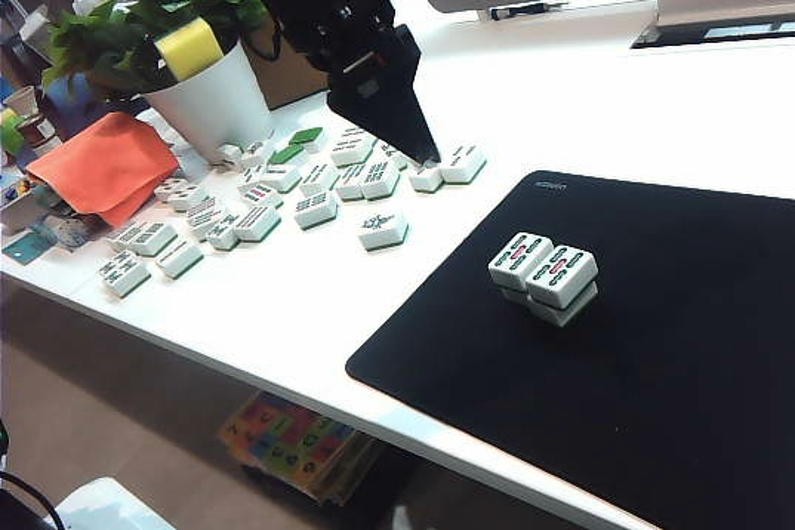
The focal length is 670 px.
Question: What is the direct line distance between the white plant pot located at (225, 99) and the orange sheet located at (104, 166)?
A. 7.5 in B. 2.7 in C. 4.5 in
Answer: A

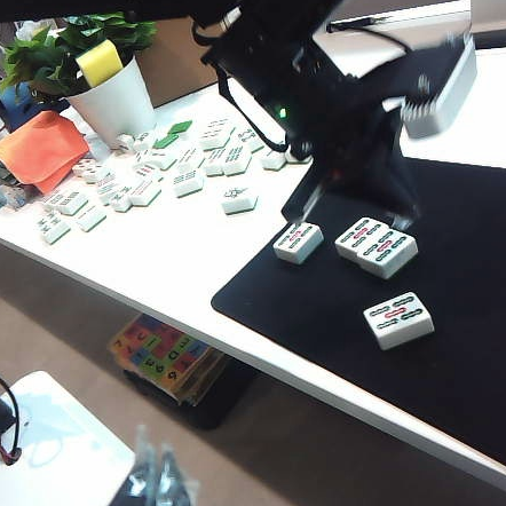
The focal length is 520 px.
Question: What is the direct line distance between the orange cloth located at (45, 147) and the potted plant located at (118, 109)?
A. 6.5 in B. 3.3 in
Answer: A

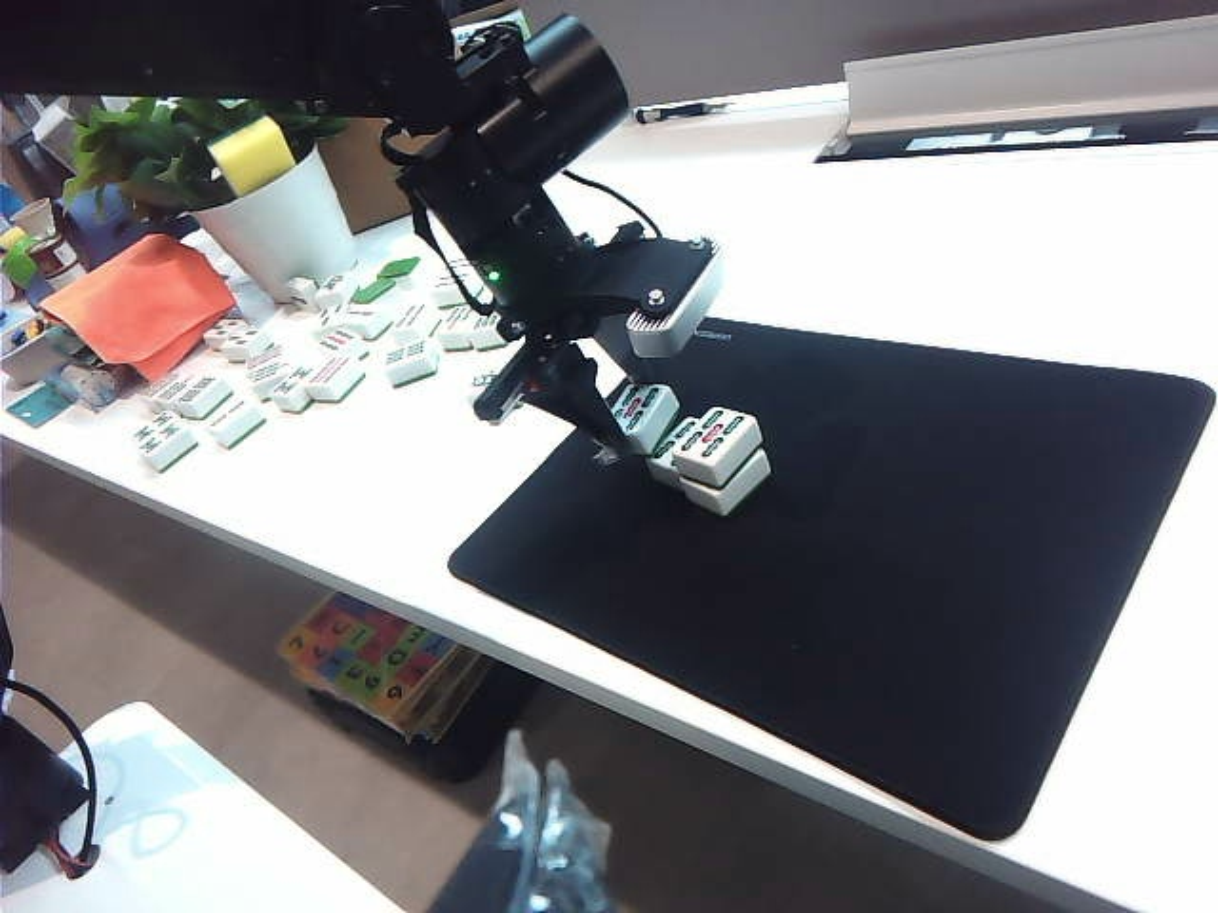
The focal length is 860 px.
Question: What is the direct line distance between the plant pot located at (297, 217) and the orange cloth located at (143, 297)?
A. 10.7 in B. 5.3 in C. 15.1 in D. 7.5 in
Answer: D

